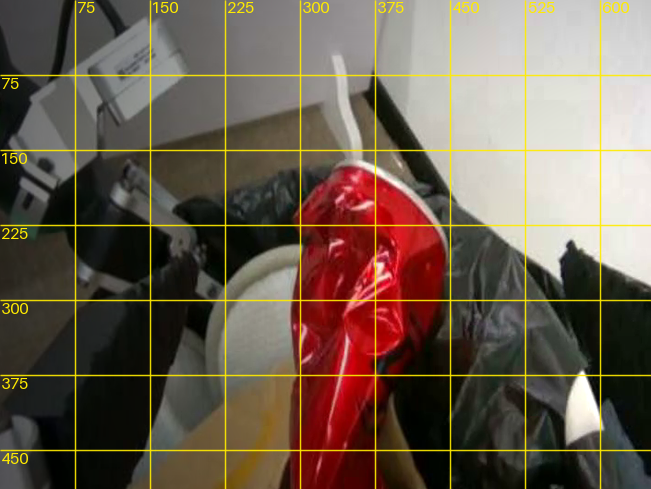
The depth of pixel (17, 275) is sixty-eight centimetres.
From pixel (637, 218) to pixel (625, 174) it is four centimetres.
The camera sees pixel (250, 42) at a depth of seventy-seven centimetres.
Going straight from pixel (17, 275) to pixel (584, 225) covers eighty-one centimetres.
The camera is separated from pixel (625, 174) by fifty-two centimetres.
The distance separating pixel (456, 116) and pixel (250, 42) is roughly thirty-six centimetres.
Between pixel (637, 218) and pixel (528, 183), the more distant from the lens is pixel (528, 183).
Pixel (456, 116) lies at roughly seventy-six centimetres from the camera.
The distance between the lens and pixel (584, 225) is fifty-eight centimetres.
